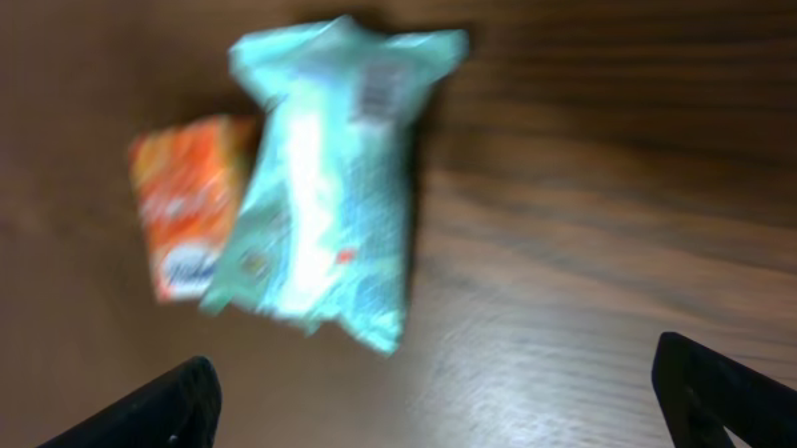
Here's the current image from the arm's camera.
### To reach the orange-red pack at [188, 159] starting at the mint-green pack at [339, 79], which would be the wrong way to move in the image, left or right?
right

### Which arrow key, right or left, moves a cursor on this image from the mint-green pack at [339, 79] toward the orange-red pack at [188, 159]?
left

